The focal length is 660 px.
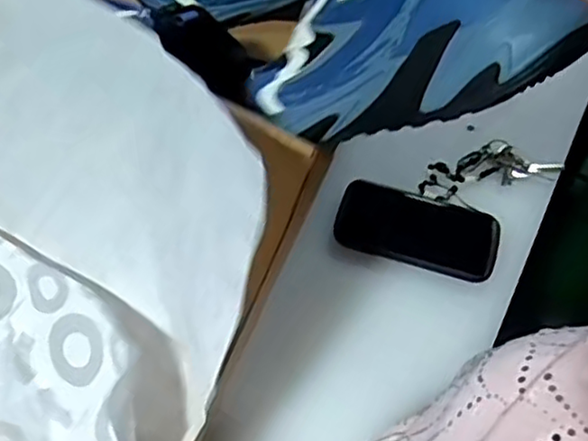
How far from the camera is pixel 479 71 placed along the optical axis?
1.098 ft

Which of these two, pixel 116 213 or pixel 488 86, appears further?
pixel 116 213

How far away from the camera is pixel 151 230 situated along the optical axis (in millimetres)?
430

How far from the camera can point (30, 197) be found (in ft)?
1.551

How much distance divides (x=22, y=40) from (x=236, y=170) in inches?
8.15

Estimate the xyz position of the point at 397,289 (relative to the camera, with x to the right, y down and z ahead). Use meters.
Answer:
(0.109, 0.072, 0.696)

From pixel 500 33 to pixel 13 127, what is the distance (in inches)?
12.94

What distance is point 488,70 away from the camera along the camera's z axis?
0.332 meters

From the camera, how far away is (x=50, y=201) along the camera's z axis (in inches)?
18.38

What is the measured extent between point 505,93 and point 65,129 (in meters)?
0.283

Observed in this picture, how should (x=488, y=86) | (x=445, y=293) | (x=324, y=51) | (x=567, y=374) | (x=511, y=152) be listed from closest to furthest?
(x=567, y=374)
(x=488, y=86)
(x=324, y=51)
(x=445, y=293)
(x=511, y=152)

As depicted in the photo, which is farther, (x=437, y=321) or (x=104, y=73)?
(x=437, y=321)

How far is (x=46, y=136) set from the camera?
0.457 m

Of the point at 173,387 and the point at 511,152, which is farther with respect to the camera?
the point at 511,152

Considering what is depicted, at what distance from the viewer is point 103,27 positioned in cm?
42.1

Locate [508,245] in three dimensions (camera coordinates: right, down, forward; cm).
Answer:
(22.4, 2.7, 69.4)

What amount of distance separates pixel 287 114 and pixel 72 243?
0.575 feet

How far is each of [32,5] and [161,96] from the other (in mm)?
124

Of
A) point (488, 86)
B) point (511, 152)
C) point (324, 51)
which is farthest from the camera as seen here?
point (511, 152)

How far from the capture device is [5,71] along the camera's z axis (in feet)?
1.514

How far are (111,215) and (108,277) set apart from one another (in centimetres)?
4.5

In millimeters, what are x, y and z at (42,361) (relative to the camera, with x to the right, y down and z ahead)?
(-174, 97, 455)

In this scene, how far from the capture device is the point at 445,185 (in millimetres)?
737
